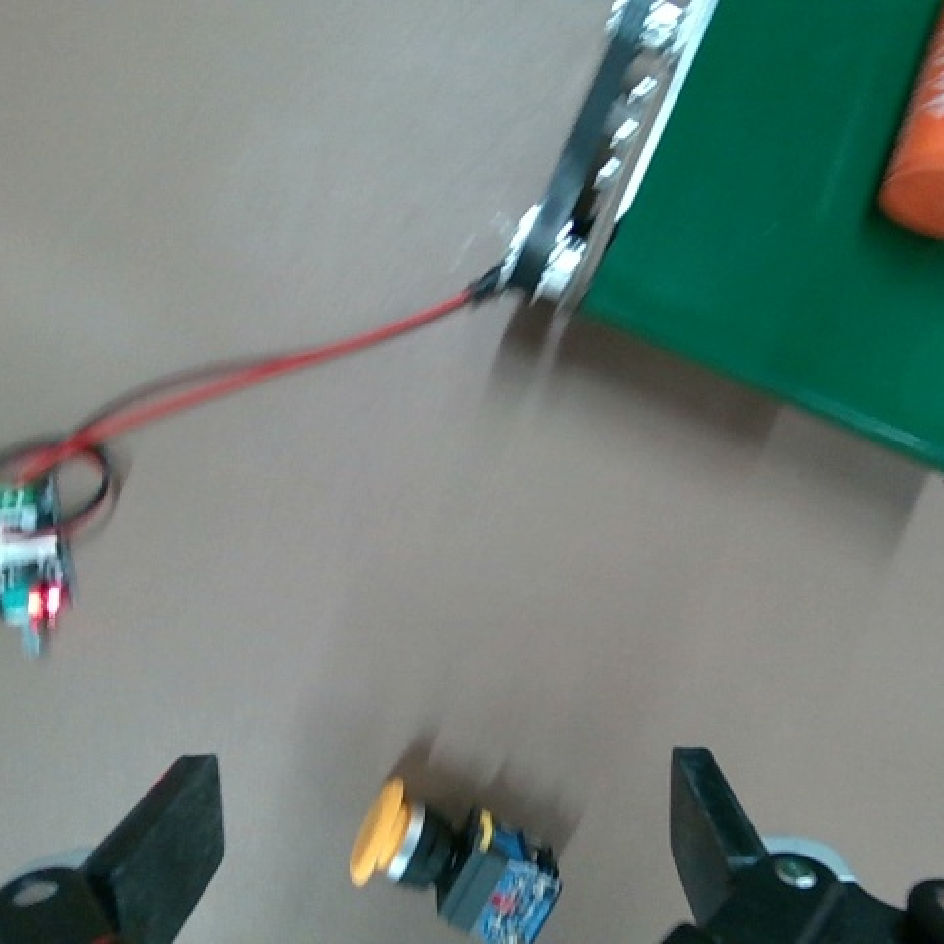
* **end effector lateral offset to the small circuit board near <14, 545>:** Left: 0.18 m
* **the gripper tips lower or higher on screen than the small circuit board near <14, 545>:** Lower
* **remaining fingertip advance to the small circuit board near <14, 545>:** 0.13 m
